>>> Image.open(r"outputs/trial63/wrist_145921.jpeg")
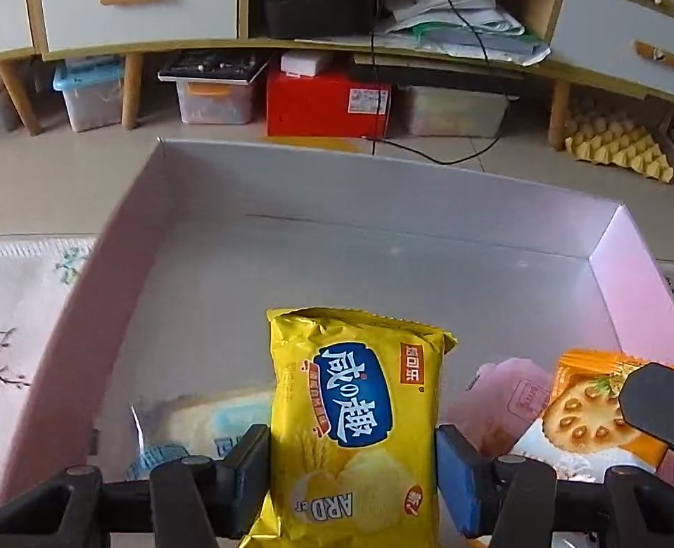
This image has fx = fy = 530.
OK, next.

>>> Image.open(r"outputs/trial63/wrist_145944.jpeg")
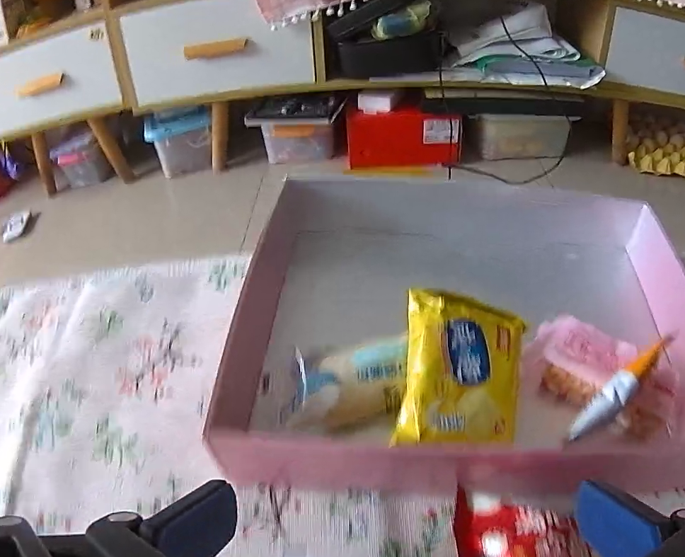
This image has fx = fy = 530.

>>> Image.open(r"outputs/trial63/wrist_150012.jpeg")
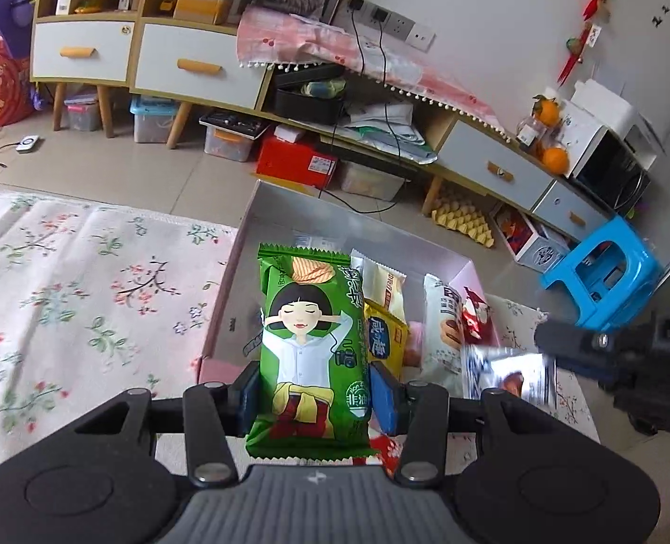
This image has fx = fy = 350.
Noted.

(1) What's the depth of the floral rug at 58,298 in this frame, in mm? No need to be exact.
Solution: Approximately 201 mm.
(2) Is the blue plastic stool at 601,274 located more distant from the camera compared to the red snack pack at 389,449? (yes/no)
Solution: Yes.
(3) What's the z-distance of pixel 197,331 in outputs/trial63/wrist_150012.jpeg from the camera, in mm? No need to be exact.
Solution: Approximately 238 mm.
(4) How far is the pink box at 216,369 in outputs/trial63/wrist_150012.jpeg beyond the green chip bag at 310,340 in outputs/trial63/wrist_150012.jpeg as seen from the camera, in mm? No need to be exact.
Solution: Approximately 45 mm.
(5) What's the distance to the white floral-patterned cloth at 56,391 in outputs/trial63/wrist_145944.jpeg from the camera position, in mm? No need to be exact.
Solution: Approximately 282 mm.
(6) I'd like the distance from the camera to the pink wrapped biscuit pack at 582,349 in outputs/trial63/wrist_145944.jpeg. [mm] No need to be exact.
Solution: Approximately 246 mm.
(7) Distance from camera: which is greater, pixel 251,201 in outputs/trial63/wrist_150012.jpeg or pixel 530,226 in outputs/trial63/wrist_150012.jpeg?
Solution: Pixel 530,226 in outputs/trial63/wrist_150012.jpeg.
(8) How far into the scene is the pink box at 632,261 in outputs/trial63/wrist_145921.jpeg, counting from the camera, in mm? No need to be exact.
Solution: Approximately 241 mm.
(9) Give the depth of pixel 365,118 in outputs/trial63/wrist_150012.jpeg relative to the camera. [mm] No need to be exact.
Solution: Approximately 937 mm.
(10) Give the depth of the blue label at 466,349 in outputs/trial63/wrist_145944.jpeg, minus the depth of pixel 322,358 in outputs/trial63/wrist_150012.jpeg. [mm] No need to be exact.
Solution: 100 mm.
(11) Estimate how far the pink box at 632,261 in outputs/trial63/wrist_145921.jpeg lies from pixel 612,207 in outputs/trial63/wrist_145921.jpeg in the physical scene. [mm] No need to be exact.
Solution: Approximately 34 mm.
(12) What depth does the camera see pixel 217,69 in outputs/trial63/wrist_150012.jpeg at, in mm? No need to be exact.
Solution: Approximately 767 mm.
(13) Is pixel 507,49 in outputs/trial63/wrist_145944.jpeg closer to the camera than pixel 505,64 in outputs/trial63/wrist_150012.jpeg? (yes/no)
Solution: Yes.
